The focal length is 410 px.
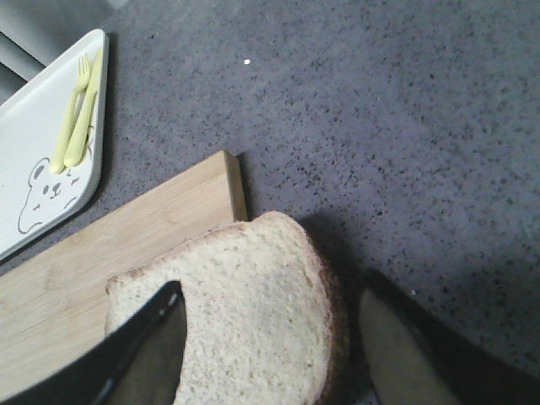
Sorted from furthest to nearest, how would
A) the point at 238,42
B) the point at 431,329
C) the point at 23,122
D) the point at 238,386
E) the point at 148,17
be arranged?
the point at 23,122 → the point at 148,17 → the point at 238,42 → the point at 238,386 → the point at 431,329

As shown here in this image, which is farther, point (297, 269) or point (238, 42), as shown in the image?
point (238, 42)

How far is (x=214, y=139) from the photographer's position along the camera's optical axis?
31.5 cm

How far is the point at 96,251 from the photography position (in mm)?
307

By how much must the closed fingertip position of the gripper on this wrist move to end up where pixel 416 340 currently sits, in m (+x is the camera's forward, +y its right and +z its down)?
(-0.039, 0.025, -0.004)

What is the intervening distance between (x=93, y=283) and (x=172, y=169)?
10.1 cm

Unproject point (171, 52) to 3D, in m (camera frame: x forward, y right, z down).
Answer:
(0.409, -0.094, -0.137)

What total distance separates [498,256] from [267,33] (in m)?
0.244

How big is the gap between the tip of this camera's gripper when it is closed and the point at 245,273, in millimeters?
89

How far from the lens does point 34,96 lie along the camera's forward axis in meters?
0.543

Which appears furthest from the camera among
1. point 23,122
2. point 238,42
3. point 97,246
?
point 23,122

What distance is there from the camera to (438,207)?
7.92 inches

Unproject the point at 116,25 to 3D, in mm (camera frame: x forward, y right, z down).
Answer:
(509, -183, -203)

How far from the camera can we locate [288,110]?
0.936ft

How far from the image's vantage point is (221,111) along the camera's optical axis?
325 millimetres

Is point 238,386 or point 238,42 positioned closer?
point 238,386

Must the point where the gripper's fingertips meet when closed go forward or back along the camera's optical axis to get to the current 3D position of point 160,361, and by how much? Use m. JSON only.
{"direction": "back", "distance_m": 0.028}

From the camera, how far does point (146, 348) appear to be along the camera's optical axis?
8.1 cm

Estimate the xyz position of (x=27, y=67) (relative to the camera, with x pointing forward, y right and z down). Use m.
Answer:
(0.586, -0.335, -0.176)

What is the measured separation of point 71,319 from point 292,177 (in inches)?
7.21

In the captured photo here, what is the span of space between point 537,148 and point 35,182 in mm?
441

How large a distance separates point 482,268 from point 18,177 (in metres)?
0.470

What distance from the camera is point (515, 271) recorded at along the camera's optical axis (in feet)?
0.568

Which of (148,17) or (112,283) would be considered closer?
(112,283)

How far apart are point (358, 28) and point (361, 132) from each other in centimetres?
8.7

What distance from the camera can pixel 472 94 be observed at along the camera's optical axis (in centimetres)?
21.7

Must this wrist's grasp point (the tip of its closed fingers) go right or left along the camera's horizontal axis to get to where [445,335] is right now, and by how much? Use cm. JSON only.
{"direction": "right", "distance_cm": 3.1}
